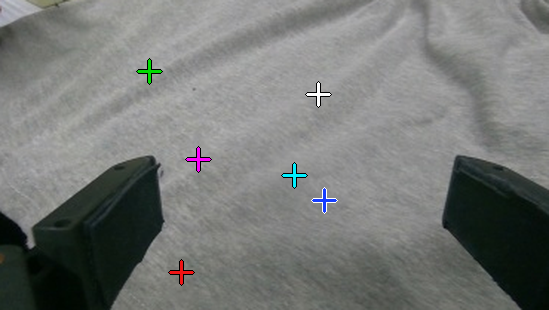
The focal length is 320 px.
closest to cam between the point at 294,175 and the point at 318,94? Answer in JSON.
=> {"answer": "point at 294,175"}
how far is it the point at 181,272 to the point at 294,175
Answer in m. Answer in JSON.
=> {"answer_m": 0.064}
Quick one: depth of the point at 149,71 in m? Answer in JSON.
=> {"answer_m": 0.230}
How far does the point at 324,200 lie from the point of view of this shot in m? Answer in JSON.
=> {"answer_m": 0.141}
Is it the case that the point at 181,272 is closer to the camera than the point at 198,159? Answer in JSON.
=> {"answer": true}
